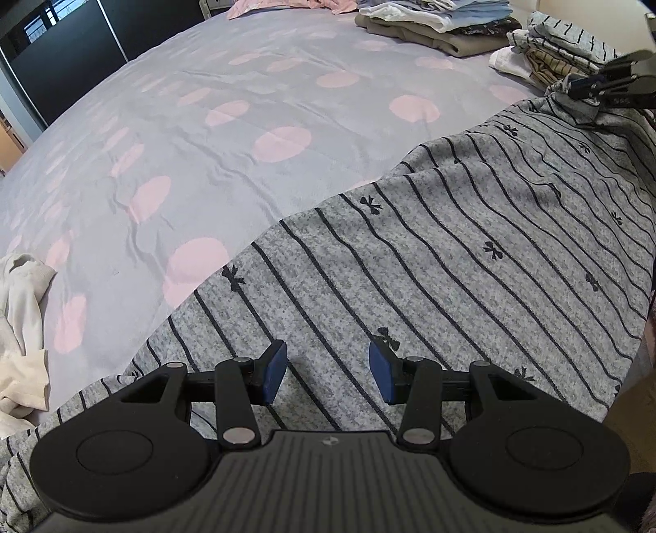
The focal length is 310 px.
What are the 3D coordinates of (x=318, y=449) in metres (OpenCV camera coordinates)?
(-0.003, 0.038, 0.055)

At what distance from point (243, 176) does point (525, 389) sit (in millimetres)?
315

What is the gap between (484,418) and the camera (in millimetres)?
59

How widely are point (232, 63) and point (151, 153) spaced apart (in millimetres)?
311

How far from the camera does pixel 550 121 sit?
11.25 inches

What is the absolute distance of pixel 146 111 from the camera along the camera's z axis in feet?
1.584

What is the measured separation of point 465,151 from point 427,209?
0.085 metres

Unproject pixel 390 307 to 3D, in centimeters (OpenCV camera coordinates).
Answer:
(3.6, 2.5, 18.8)

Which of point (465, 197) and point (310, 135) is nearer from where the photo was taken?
point (465, 197)

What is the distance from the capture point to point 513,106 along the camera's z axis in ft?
1.032

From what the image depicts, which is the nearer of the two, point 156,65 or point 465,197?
point 465,197

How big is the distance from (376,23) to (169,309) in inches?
25.67

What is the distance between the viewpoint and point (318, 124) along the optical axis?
0.343m

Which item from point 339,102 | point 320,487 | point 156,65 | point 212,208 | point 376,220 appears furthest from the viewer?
point 156,65

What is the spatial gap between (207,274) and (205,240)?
0.131 feet

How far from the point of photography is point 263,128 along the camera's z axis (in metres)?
0.355

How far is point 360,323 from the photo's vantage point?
180 mm

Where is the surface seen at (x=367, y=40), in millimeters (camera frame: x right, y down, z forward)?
(72, -470, 496)

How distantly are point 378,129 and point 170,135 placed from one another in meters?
0.321

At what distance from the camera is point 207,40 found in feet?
2.351

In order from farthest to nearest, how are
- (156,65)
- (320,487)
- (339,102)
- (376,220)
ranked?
(156,65)
(339,102)
(376,220)
(320,487)

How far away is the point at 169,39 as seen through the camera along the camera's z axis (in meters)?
0.926
